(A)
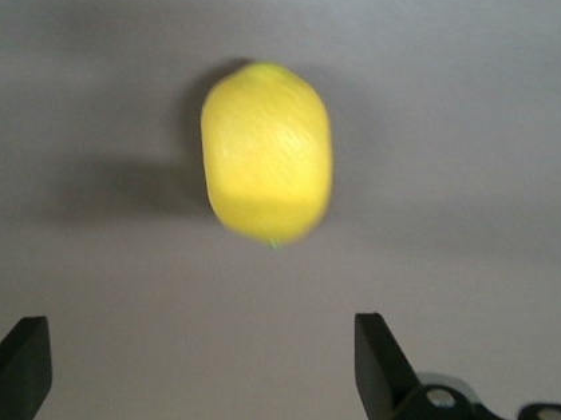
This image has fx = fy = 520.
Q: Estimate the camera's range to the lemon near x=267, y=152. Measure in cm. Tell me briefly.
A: The depth is 20.6cm.
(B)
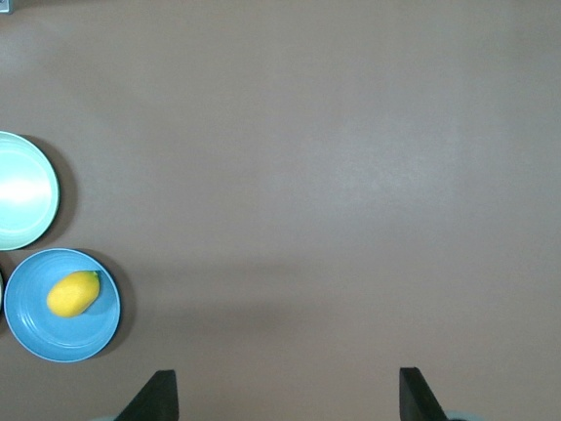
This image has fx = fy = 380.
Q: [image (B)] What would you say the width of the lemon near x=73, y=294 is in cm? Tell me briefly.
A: Just about 5.9cm.
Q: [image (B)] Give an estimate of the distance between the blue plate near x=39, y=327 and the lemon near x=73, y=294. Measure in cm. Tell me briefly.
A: About 14.9cm.
